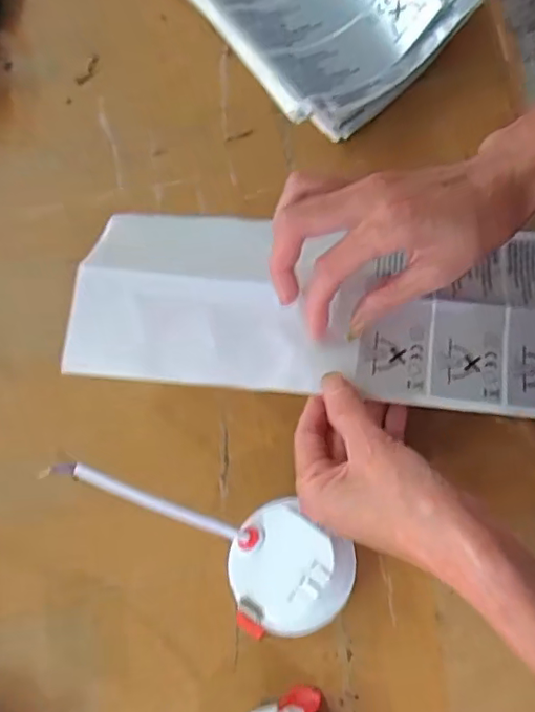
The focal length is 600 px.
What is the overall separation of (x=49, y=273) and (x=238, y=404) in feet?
0.52

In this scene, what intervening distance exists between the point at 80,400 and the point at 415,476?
230 mm

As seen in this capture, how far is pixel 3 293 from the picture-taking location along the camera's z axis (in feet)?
1.39

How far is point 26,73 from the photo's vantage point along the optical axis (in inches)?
18.30

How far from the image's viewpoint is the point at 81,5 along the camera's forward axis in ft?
1.55

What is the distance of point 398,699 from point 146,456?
0.672ft

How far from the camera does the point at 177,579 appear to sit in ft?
1.18

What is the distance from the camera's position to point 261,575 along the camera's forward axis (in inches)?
12.65

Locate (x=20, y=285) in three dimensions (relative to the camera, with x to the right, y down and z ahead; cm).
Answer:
(-16.1, -4.5, 42.4)

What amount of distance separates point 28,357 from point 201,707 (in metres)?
0.24

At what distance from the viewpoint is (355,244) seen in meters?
0.31

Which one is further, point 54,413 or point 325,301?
point 54,413

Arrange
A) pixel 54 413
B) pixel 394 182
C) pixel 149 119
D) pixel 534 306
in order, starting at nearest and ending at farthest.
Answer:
pixel 394 182, pixel 534 306, pixel 54 413, pixel 149 119

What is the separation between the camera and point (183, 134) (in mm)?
437

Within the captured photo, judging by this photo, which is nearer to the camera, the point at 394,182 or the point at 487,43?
the point at 394,182

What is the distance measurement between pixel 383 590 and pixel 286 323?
163 millimetres

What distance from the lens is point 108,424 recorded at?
15.45 inches

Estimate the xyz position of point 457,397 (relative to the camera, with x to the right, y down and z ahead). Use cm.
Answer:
(10.5, 2.3, 32.2)

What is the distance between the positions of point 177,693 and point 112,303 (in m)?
0.23

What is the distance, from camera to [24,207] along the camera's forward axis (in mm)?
442

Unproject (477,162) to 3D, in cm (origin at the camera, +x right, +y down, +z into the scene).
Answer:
(11.2, -10.3, 31.8)

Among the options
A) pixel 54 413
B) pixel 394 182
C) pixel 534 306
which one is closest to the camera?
pixel 394 182

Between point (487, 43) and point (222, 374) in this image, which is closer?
point (222, 374)
